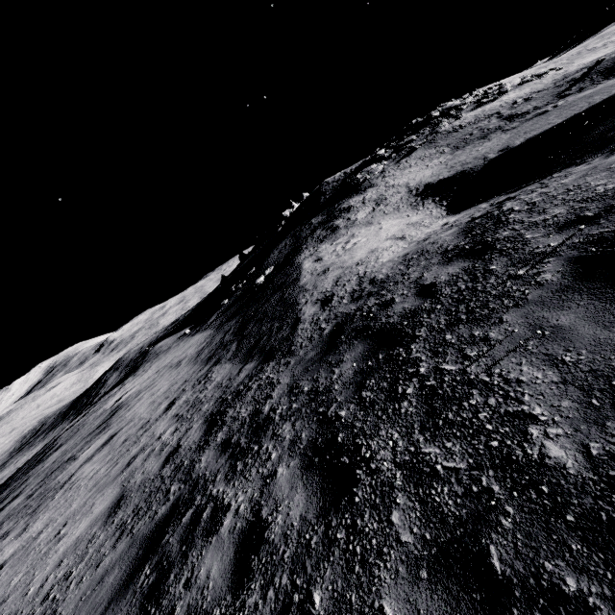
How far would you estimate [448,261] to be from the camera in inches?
215

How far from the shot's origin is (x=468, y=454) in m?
2.20

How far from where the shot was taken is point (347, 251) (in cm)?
1295

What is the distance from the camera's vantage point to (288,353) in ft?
23.0

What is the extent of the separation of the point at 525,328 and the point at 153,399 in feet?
42.0

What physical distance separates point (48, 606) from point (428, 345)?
618 cm

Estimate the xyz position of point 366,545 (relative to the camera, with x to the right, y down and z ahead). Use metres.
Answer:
(0.41, 1.65, 2.13)

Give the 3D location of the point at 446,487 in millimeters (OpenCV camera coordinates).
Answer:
(948, 1230, 2100)

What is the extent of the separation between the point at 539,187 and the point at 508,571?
22.4 ft

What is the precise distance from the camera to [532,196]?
5523mm

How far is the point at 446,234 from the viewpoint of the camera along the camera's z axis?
6.92 m

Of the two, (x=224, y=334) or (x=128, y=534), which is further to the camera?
(x=224, y=334)

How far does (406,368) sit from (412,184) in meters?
17.9

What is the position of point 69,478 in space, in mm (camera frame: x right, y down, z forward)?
(-6997, 5018, 9047)

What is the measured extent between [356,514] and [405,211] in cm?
1457

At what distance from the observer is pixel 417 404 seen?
295cm

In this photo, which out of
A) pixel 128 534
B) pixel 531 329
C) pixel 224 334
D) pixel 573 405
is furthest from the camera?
pixel 224 334

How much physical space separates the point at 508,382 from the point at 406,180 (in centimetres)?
2058

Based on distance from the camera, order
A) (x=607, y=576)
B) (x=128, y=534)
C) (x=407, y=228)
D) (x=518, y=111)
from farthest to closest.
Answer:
(x=518, y=111), (x=407, y=228), (x=128, y=534), (x=607, y=576)

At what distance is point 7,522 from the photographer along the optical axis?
857 cm

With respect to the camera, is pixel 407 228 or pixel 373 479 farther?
pixel 407 228

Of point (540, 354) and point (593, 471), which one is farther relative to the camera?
point (540, 354)

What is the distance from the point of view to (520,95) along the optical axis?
2209 cm
